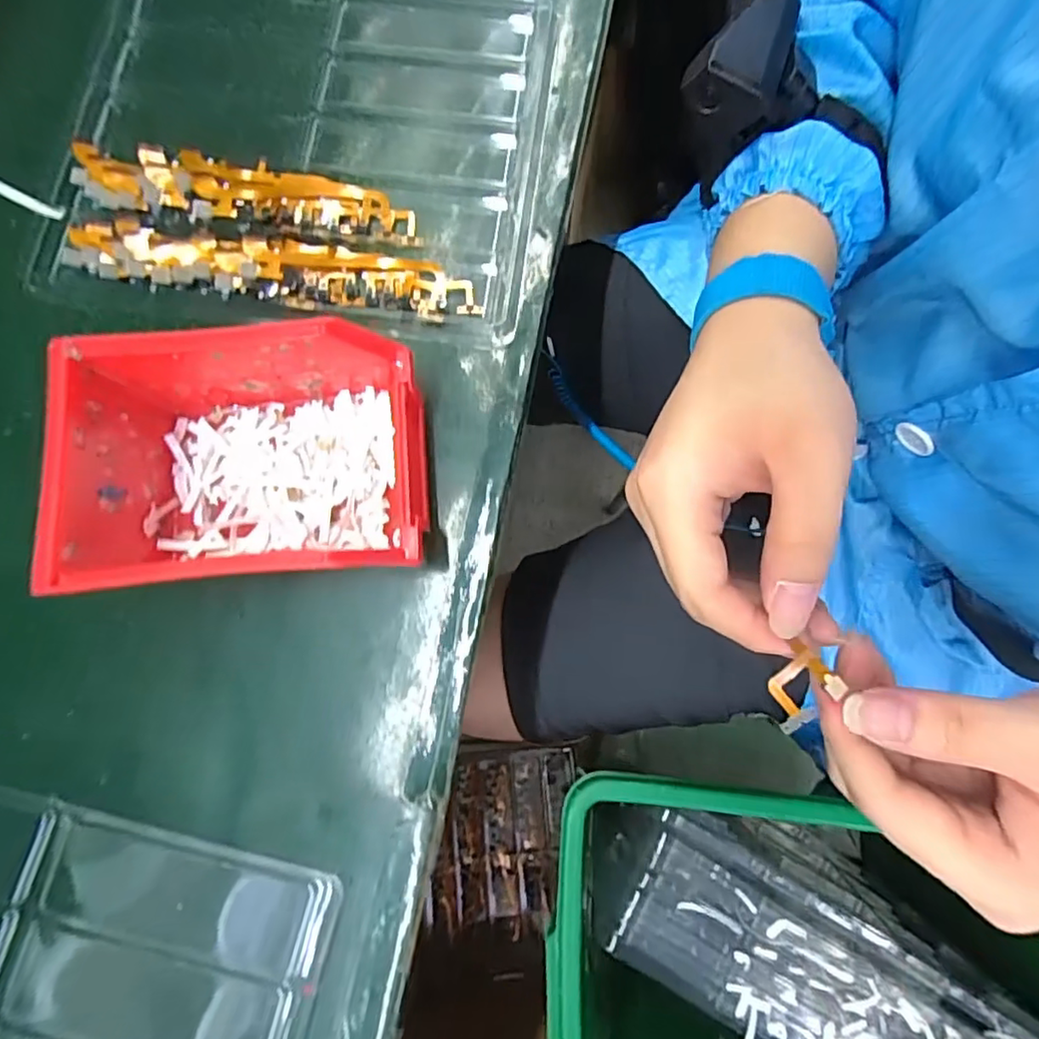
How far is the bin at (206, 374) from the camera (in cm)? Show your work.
Edges: (41, 468), (426, 438)
Physical span ≈ 17.9 cm
Apparent span = √((426 − 41)² + (468 − 438)²) = 386 px
Focal length ≈ 600 px
Depth = focal length × physical span ÷ apparent span = 600 × 17.9 ÷ 386 = 27.8 cm
